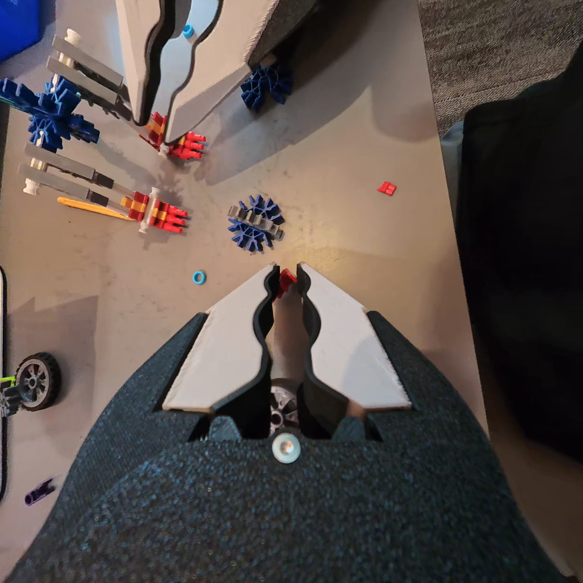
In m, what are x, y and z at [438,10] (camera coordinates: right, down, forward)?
(0.522, -0.994, 0.866)

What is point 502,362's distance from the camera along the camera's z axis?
168 mm

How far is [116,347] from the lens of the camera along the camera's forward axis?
7.50 inches

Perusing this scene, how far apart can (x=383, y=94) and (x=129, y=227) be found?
0.208m

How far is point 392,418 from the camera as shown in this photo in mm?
60

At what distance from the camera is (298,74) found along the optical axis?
0.564ft

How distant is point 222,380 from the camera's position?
0.228ft

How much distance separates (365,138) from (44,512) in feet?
1.203

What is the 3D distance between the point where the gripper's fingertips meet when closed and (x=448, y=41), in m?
1.228

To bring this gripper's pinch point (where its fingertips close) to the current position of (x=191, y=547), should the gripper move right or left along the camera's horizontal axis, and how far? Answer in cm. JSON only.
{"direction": "left", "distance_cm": 1.6}

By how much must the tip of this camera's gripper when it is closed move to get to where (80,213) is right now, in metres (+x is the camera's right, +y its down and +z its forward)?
(-0.185, -0.053, 0.062)

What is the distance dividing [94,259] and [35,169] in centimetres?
9.2

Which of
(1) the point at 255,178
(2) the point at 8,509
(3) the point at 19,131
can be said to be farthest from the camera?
(3) the point at 19,131

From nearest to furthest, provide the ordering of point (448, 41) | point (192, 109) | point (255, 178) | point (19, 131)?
1. point (192, 109)
2. point (255, 178)
3. point (19, 131)
4. point (448, 41)

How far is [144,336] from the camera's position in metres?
0.185

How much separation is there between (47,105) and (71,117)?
0.010 metres

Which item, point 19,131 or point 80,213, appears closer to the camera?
point 80,213

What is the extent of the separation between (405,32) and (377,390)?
21.7 cm

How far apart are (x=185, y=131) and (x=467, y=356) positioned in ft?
0.670

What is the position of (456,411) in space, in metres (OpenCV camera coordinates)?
(0.042, 0.030, 0.062)

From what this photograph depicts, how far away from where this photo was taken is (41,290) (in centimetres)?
21.7

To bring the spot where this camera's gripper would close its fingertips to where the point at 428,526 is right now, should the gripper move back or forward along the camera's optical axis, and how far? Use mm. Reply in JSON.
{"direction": "back", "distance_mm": 111}

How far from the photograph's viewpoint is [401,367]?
0.073 meters

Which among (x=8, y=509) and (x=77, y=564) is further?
(x=8, y=509)

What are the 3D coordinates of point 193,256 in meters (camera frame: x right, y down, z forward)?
(-0.073, -0.026, 0.181)

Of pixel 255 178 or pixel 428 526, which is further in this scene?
pixel 255 178

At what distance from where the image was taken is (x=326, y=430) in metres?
0.147
